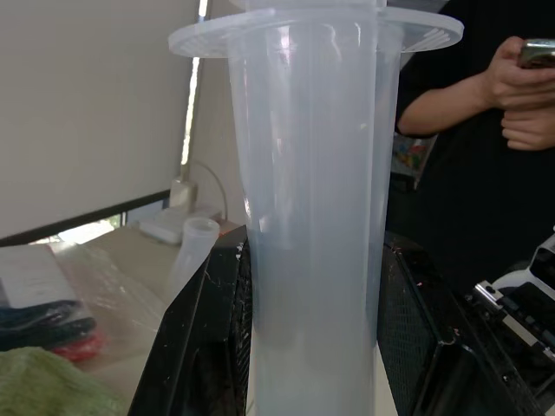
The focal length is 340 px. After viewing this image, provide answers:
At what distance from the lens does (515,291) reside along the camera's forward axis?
209 mm

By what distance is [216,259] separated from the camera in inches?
3.01

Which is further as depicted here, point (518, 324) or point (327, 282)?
point (518, 324)

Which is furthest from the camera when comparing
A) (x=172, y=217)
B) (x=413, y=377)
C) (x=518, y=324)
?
(x=172, y=217)

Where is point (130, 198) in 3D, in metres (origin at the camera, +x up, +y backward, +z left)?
(0.027, -0.833, 0.356)

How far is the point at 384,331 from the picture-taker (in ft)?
0.270

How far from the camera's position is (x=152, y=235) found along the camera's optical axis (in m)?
0.676

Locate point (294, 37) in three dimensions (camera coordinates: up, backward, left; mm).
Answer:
(33, -65, -3)

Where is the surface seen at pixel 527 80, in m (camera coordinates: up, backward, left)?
(0.171, -0.448, -0.333)

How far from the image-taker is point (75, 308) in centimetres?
34.9

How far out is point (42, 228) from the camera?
2.134ft

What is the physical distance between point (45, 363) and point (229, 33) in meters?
0.334

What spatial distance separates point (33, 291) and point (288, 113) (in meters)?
0.390

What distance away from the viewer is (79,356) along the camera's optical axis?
0.354 metres

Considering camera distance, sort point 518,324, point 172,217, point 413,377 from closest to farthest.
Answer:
1. point 413,377
2. point 518,324
3. point 172,217

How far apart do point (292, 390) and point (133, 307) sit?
40.5cm

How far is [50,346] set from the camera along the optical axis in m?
0.327

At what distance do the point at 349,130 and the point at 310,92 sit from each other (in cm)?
1.1

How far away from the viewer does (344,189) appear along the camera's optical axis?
0.073 meters

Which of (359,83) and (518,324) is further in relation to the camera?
(518,324)

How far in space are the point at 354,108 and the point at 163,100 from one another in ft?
2.823

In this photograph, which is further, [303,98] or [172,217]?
[172,217]

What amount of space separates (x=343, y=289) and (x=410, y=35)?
58 mm
